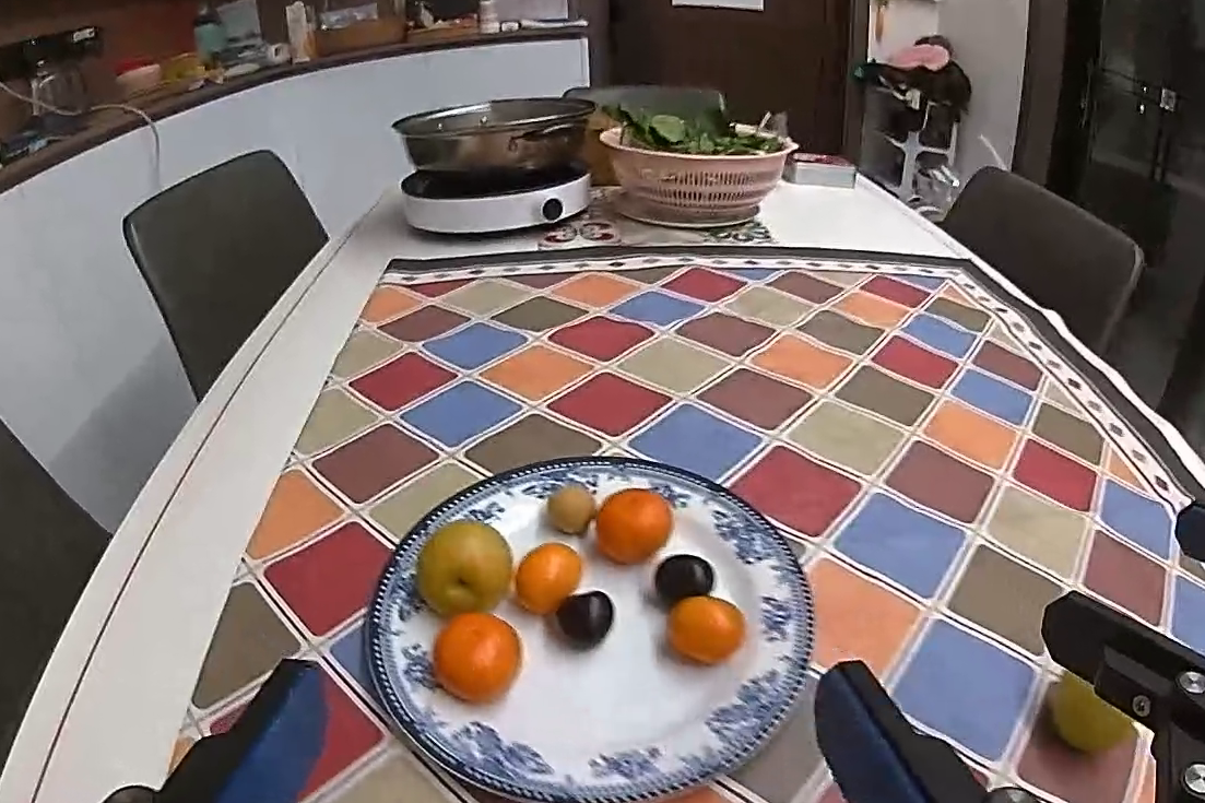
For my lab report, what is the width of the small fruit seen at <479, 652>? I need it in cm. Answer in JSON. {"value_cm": 3.8}
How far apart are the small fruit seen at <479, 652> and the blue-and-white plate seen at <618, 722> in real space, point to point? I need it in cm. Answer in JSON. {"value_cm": 6.9}
